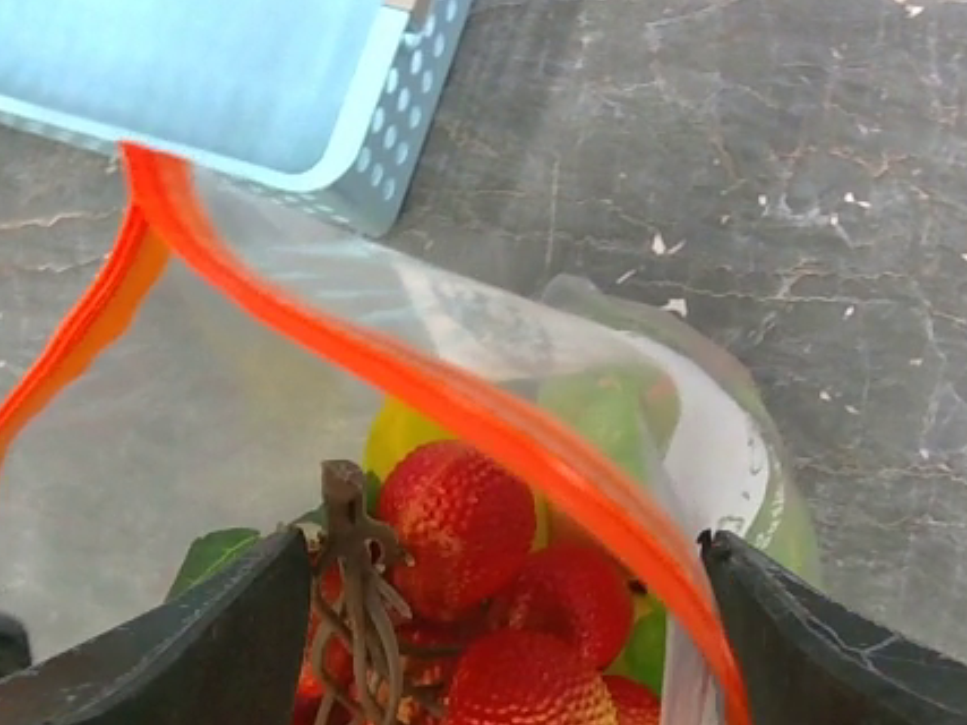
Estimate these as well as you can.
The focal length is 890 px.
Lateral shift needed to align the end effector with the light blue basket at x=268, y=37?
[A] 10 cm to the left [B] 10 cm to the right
[A]
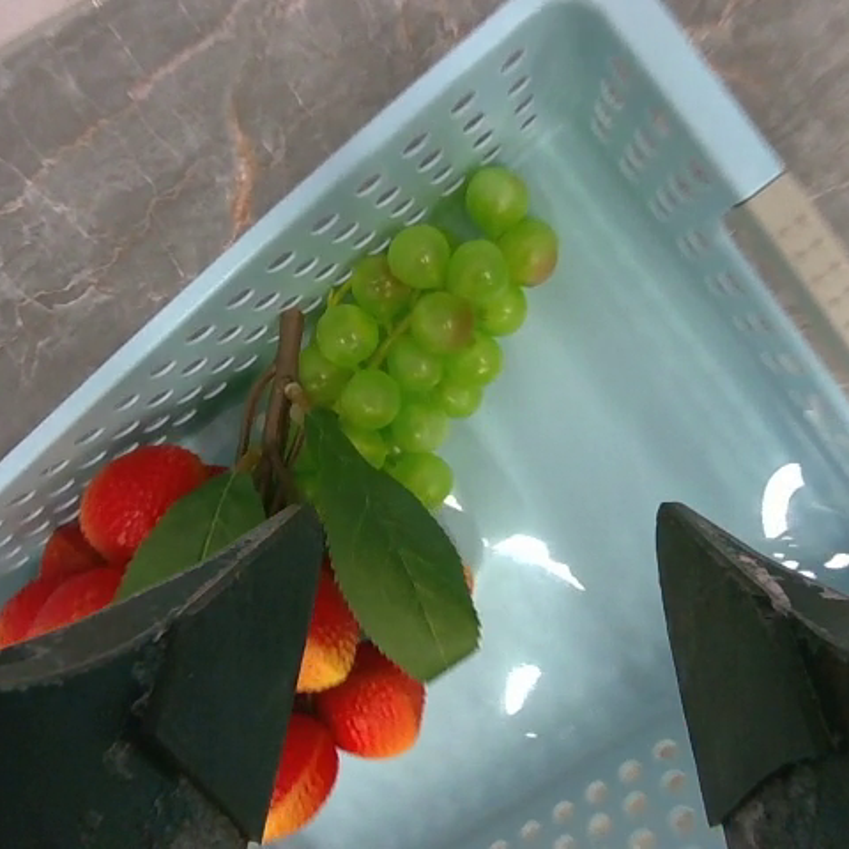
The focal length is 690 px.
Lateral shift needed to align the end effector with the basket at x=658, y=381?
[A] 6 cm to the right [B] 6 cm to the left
[A]
